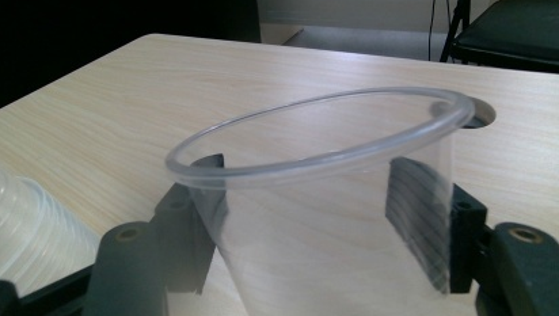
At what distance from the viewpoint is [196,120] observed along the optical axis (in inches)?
12.42

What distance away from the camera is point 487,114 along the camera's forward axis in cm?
25.4

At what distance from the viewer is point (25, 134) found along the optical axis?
0.350 meters

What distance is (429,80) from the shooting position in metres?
0.299

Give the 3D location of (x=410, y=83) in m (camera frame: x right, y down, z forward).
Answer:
(0.135, -0.077, 0.301)

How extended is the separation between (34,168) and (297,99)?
0.908ft

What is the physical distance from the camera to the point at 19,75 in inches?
25.61

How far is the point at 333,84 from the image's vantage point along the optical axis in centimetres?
32.3

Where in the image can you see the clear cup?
(334,254)

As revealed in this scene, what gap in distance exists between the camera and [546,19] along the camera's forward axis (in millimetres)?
798

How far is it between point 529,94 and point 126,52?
55.9 centimetres

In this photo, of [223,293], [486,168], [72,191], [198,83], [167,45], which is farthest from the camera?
[167,45]

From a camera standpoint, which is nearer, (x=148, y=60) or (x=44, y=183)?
(x=44, y=183)

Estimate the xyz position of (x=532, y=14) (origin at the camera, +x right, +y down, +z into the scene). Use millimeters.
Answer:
(726, -413, 838)

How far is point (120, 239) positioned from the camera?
6.9 centimetres

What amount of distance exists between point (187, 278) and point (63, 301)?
0.027 metres

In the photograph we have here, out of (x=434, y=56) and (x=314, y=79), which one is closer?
(x=314, y=79)

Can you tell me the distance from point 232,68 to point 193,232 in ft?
1.140
